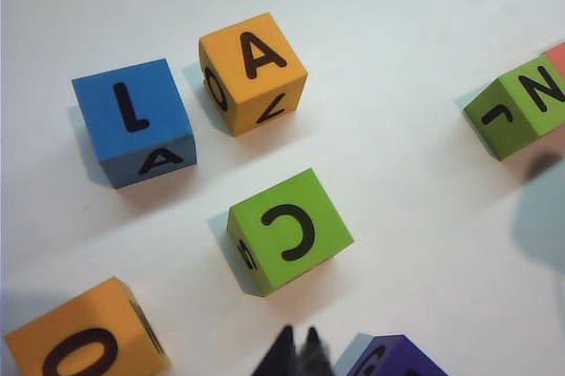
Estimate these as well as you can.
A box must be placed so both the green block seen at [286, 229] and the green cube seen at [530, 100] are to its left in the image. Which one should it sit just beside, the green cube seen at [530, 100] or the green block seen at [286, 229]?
The green cube.
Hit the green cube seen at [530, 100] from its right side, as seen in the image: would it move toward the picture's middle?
Yes.
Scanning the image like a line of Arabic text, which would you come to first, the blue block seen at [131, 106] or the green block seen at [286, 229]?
The green block.
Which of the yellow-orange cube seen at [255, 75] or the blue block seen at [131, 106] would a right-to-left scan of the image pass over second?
The blue block.
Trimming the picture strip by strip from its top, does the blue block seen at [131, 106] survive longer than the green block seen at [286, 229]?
No.
